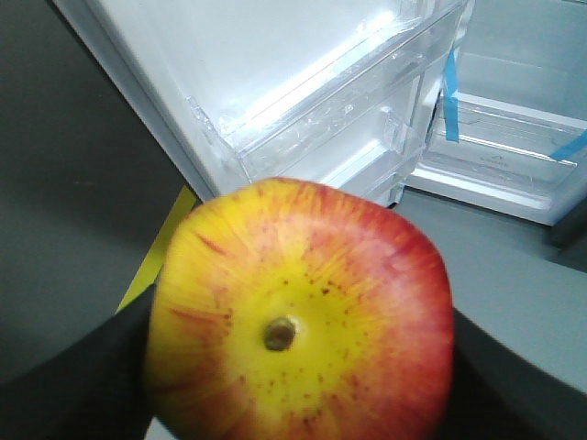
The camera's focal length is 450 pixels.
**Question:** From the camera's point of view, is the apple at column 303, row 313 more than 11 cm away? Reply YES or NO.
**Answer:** NO

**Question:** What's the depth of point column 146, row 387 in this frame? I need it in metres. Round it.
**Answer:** 0.07 m, roughly.

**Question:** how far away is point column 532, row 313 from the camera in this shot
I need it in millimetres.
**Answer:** About 1044 mm from the camera.

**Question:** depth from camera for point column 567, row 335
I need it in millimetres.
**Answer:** It's about 1017 mm away.

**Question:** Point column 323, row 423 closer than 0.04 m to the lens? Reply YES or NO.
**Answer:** NO

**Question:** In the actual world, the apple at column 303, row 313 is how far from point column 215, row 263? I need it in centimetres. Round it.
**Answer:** Roughly 2 cm in a straight line.

